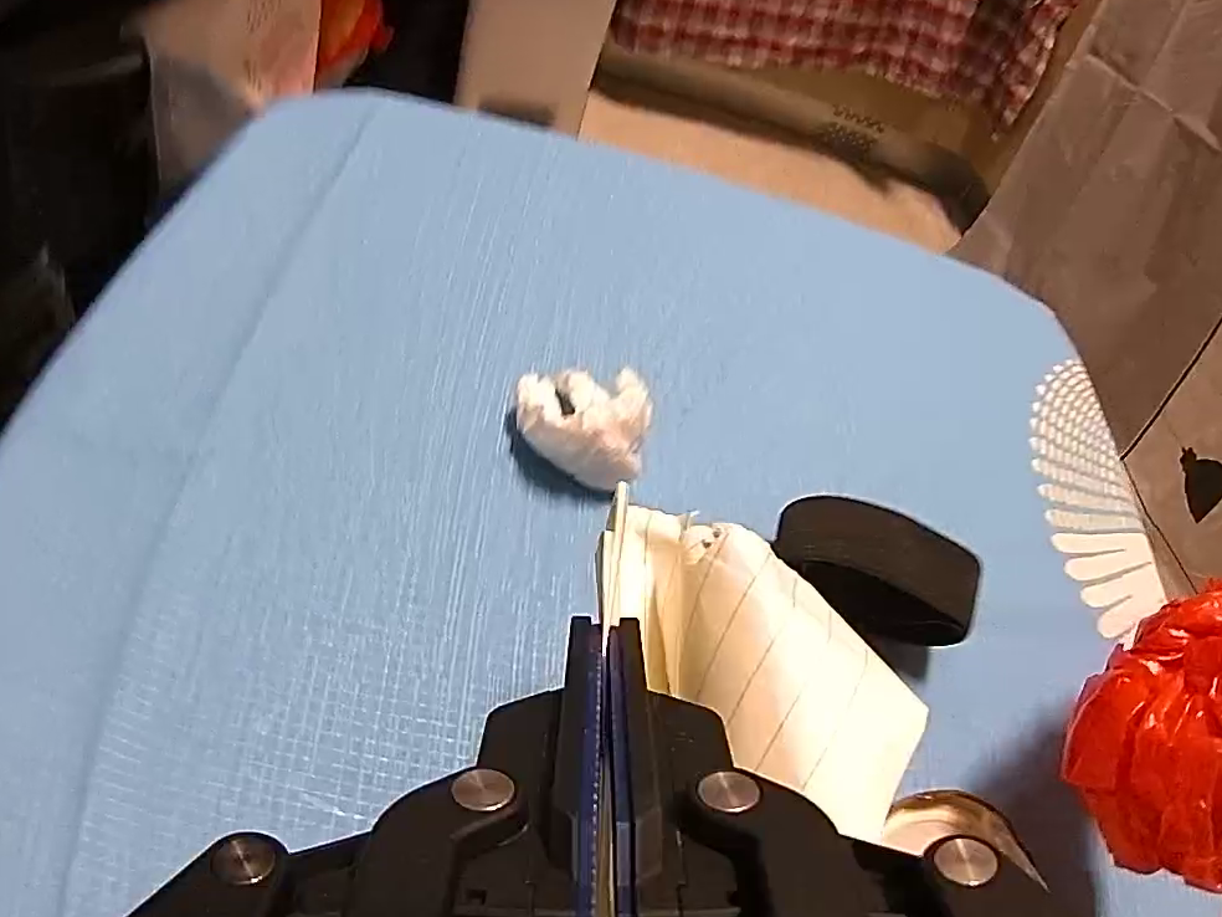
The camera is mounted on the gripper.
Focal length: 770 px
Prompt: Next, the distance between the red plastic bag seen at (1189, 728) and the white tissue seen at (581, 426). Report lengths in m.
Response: 0.184

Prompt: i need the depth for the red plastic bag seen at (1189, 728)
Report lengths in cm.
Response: 12.7

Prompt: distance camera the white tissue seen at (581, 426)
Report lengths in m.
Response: 0.225

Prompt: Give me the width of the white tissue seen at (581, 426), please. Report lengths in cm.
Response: 3.9

